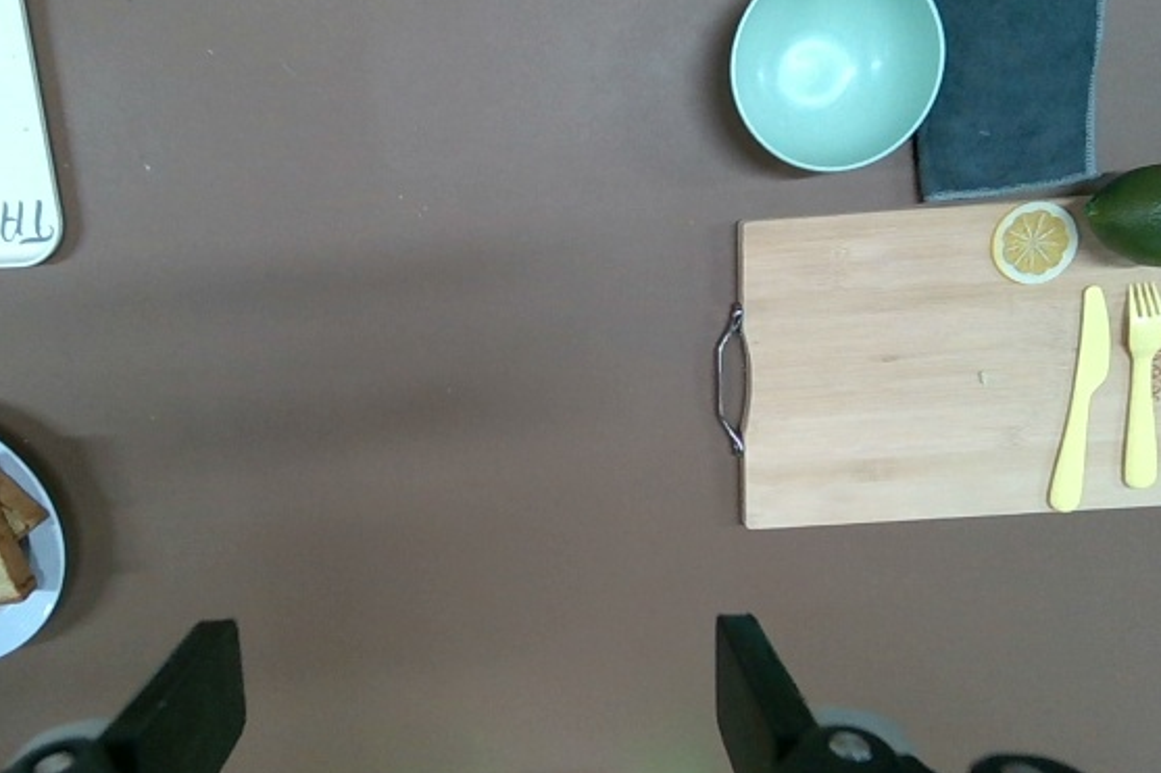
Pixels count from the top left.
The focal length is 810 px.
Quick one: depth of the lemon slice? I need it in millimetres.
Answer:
~561mm.
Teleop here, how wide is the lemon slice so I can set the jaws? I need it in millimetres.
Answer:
~60mm.
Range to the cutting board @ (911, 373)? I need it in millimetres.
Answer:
~588mm.
